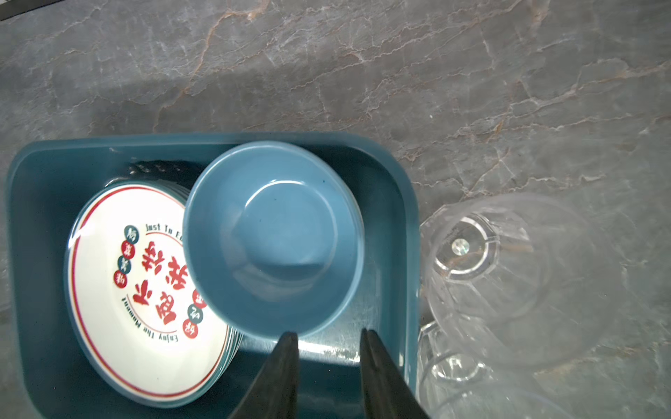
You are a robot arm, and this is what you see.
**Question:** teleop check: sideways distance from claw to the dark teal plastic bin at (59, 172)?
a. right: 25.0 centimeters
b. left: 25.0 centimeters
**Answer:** b.

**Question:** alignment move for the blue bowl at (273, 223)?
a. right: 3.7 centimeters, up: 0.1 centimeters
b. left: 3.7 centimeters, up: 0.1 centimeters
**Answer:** b.

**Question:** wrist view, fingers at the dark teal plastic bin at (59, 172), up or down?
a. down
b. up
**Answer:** b.

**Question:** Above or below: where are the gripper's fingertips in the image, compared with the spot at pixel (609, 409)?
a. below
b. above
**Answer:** b.

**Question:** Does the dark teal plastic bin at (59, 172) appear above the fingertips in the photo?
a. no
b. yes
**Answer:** b.

